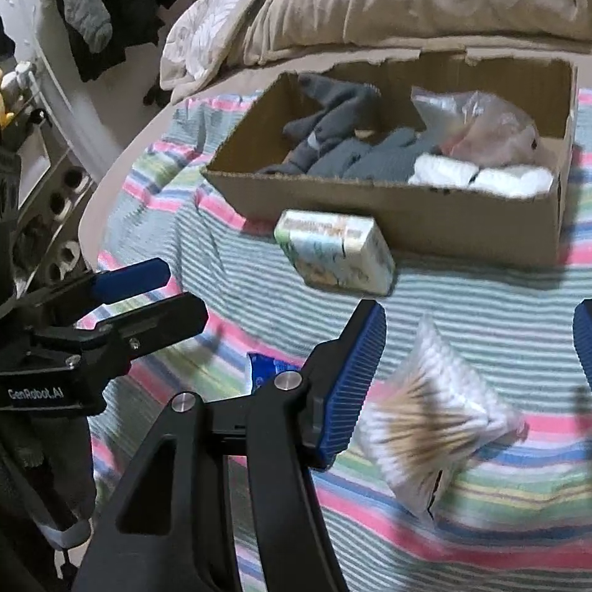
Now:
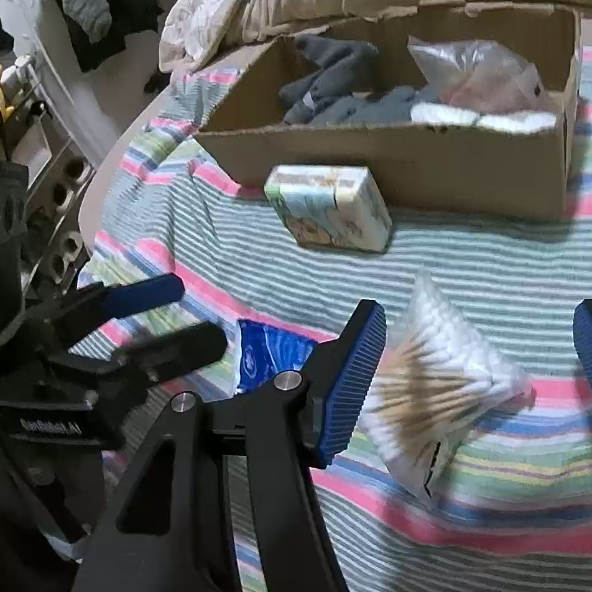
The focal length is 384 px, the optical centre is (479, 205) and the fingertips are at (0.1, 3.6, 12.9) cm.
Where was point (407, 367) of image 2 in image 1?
[411, 405]
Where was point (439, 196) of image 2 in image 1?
[440, 243]
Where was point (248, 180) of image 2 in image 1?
[254, 215]
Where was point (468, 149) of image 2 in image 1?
[468, 208]
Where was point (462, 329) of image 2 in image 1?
[462, 371]
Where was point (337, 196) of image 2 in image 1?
[345, 246]
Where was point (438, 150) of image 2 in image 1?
[440, 207]
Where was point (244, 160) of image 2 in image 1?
[251, 199]
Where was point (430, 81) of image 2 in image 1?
[430, 127]
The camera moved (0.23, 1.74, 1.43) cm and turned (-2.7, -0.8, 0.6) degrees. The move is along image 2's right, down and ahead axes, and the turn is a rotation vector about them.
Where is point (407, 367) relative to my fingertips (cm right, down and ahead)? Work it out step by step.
Same point in image 1: (411, 405)
Lens distortion: too large to triangulate
Estimated depth ≈ 15.0 cm
Right of the camera ≈ -3.0 cm
Down from the camera ≈ 6.9 cm
Offset = (right, down, depth) - fingertips = (-3.0, 6.9, 15.0) - (0.1, 3.6, 12.9) = (-3.1, 3.3, 2.1) cm
Between the fingers? no
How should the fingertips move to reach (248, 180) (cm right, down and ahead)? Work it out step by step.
Same point in image 1: (254, 215)
Lens distortion: too large to triangulate
Estimated depth ≈ 25.6 cm
Right of the camera ≈ -17.7 cm
Down from the camera ≈ -1.9 cm
Offset = (right, down, depth) - fingertips = (-17.7, -1.9, 25.6) - (0.1, 3.6, 12.9) = (-17.8, -5.5, 12.7) cm
Between the fingers? no
